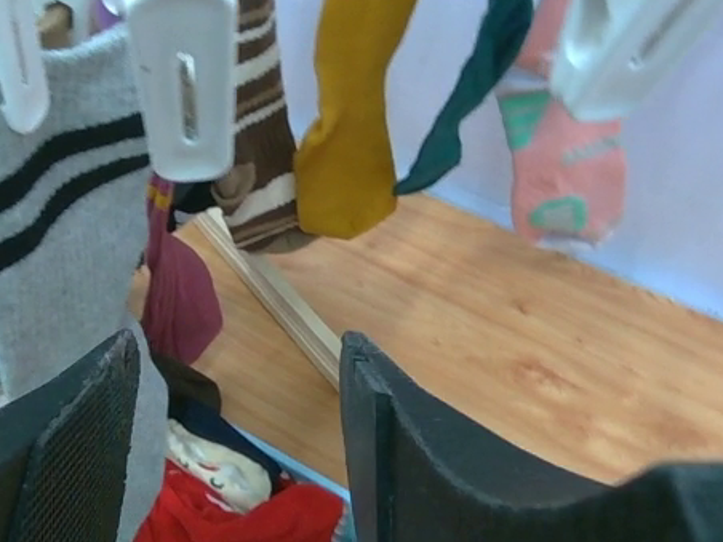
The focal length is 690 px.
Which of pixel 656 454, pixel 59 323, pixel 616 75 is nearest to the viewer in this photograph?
pixel 616 75

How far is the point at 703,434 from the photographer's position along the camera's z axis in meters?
0.594

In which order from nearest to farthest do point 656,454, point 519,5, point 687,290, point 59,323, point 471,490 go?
point 471,490, point 59,323, point 519,5, point 656,454, point 687,290

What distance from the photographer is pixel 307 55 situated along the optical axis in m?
0.720

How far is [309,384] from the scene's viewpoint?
57.1 cm

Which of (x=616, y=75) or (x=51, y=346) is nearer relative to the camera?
(x=616, y=75)

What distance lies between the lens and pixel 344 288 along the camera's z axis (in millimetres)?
644

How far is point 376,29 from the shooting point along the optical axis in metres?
0.427

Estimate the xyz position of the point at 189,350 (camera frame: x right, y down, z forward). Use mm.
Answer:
(-124, 57, 482)

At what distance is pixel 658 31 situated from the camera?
0.117 m

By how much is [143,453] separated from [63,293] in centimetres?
11.0

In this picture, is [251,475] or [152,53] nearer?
[152,53]

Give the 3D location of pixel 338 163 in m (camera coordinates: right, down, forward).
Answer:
(-0.018, -0.075, 0.481)

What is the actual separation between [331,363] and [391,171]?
16.1cm

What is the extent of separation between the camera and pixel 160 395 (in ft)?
1.024

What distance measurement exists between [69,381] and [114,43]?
122 mm

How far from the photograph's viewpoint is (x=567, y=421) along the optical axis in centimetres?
58.3

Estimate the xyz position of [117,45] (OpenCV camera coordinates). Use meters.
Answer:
(-0.071, -0.066, 0.192)

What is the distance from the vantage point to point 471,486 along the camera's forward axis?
0.068 m

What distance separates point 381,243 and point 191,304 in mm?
269

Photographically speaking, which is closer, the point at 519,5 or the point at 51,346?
the point at 51,346

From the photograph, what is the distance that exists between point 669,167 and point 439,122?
251 mm

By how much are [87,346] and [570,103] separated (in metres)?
0.199
